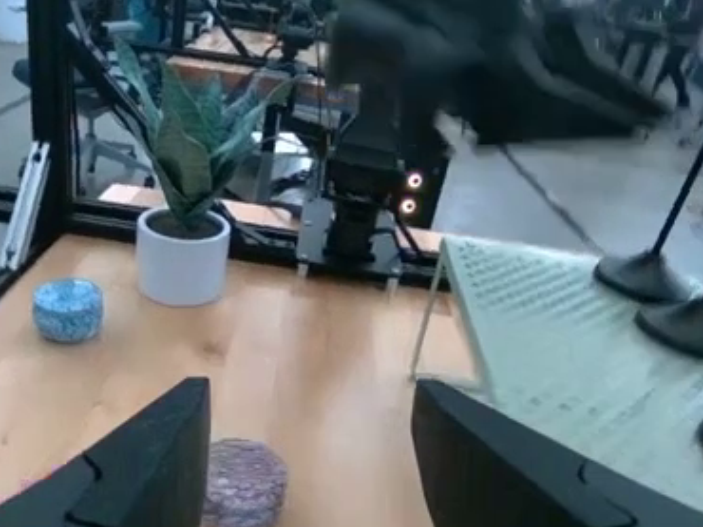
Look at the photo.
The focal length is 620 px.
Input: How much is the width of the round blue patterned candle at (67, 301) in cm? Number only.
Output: 5.8
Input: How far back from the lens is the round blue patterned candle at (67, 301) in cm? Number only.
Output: 54.3
